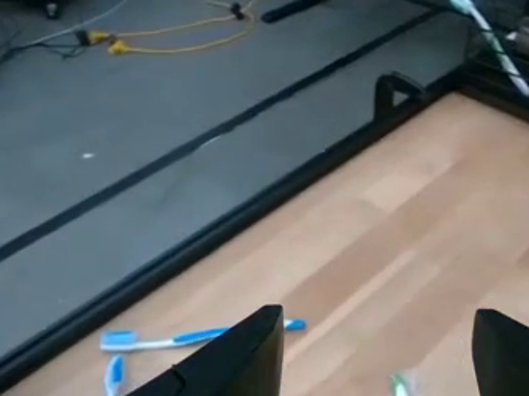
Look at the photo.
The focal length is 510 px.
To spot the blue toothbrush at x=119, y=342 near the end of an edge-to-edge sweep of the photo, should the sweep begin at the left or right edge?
Right

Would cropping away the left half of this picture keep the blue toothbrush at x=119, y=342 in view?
No

